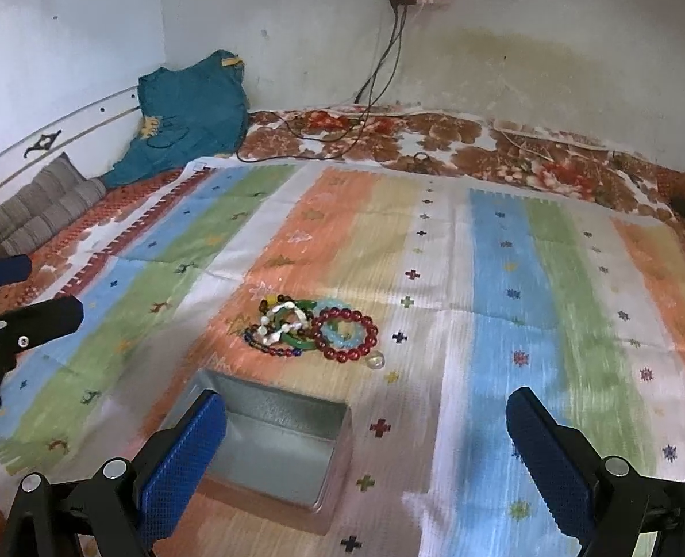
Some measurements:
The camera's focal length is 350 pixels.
[request] How much depth separates the point at column 434, row 556 from the point at column 319, row 175?
a) 28.6cm
b) 106.7cm
c) 206.1cm
d) 55.3cm
[reply] d) 55.3cm
[request] Checking: how far is the point at column 346, row 3 from my camera right now?
a) 146.5cm
b) 82.0cm
c) 261.7cm
d) 467.5cm
[reply] b) 82.0cm
[request] how far behind the point at column 462, row 441, depth-wise, is the point at column 322, row 98?
a) 76.0cm
b) 128.3cm
c) 216.6cm
d) 45.0cm
[reply] a) 76.0cm
[request] Give me the range from the camera to the point at column 472, row 318.
a) 99.7cm
b) 25.8cm
c) 63.5cm
d) 40.5cm
[reply] d) 40.5cm
